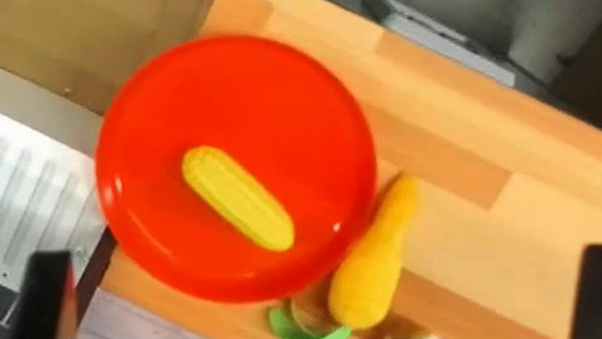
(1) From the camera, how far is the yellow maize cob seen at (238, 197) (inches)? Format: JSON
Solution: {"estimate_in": 24.4}
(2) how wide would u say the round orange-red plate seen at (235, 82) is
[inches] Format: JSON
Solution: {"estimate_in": 7.4}
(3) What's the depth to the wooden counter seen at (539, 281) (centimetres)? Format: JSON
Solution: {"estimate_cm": 63.4}
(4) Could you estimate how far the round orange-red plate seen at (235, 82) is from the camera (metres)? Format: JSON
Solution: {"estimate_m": 0.611}
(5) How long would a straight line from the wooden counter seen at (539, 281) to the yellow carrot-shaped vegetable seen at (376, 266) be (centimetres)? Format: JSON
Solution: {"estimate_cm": 11.9}
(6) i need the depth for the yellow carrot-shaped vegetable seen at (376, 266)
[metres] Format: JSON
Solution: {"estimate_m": 0.611}
